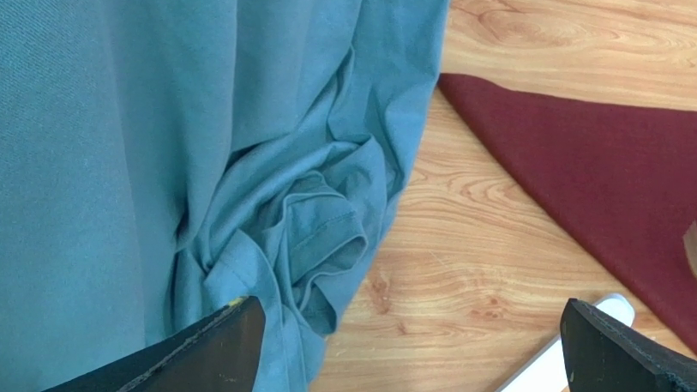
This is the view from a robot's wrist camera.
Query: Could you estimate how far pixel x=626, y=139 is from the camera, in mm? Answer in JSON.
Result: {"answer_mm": 502}
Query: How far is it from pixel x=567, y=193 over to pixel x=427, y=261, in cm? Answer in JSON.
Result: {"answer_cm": 14}
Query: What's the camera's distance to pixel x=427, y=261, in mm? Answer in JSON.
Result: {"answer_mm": 432}
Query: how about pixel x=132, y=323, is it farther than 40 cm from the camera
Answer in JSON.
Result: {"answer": false}
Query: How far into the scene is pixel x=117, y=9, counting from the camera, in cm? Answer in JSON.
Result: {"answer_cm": 20}
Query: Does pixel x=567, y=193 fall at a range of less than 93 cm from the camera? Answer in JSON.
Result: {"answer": true}
